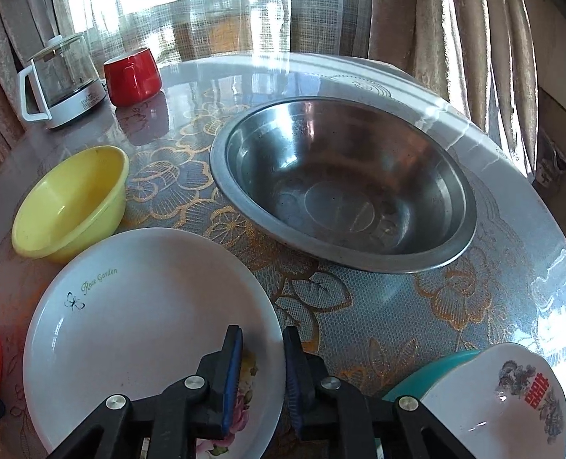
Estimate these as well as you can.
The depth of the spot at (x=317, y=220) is 18.3 centimetres.
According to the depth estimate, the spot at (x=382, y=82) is 43.2 centimetres from the camera.
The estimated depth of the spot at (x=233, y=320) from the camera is 12.1 centimetres.
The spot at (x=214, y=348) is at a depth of 11.9 centimetres.
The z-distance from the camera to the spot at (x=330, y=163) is 20.8 centimetres.
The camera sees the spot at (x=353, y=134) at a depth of 20.0 centimetres.
